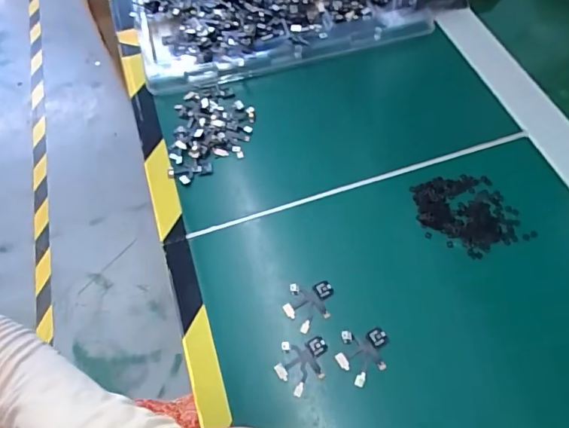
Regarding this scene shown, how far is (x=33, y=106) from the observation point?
155.9 cm

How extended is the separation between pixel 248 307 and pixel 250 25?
0.281 m

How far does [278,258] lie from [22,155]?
1419 mm

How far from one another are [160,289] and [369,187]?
2.858 feet

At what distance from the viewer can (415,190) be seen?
34.4 cm

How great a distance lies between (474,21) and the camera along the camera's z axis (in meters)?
0.472

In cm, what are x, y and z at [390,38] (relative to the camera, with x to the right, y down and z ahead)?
(10.3, -17.0, 43.6)

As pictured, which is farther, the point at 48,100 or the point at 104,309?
the point at 48,100

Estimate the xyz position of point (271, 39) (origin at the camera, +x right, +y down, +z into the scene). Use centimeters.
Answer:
(-1.2, -16.4, 42.3)

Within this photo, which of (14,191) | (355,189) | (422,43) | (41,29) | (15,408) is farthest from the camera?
(41,29)

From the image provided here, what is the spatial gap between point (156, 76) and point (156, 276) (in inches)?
30.98

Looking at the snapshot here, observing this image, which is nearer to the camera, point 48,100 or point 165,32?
point 165,32

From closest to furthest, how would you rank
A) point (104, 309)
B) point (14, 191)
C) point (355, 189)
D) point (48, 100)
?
point (355, 189), point (104, 309), point (14, 191), point (48, 100)

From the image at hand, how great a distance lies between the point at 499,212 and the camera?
13.06 inches

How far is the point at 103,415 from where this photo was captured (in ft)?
0.799

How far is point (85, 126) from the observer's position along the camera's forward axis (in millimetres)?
1507

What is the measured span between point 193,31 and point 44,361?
1.013 feet

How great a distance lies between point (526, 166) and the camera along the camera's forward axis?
1.166ft

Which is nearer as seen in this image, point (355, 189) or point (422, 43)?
point (355, 189)

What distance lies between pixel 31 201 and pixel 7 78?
64.0cm

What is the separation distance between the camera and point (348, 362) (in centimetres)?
28.2

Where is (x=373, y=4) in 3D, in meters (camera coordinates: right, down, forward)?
(0.090, -0.211, 0.455)

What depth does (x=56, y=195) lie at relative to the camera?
4.647 feet
